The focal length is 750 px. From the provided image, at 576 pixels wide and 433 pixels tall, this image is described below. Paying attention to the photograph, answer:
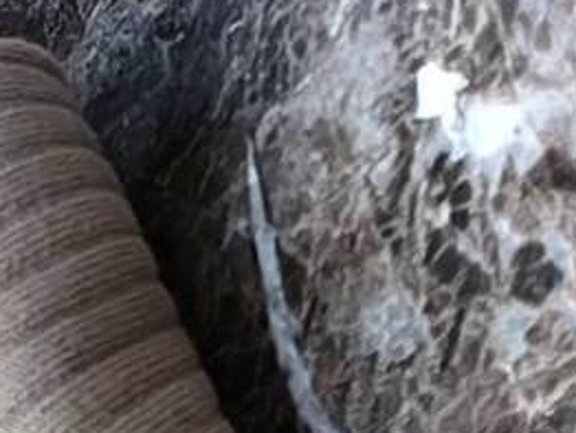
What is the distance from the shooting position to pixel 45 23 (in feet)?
0.526

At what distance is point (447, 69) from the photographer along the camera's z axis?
79 mm

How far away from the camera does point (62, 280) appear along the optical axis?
0.081 metres

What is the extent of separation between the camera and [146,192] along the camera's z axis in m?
0.122

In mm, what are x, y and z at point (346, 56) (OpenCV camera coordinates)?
(7, -19, 90)

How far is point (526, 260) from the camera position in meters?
0.070

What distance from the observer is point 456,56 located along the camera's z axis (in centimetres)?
7.8

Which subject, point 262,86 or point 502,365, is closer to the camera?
point 502,365

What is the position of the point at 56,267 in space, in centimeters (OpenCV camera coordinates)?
(-2.6, 0.6, 8.1)

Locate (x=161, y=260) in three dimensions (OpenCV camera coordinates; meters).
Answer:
(-0.020, 0.007, 0.118)

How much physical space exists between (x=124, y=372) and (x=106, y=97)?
0.070 m

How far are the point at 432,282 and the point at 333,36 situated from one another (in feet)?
0.109

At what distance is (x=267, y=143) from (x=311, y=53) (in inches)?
0.54

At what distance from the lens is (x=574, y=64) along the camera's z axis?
0.221 ft

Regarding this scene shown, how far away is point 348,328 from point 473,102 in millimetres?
30

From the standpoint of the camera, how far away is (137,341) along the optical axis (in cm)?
8.2

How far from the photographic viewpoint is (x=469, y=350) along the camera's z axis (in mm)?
74

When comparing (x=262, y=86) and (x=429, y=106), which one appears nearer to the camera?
(x=429, y=106)

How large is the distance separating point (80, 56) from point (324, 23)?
0.229 ft
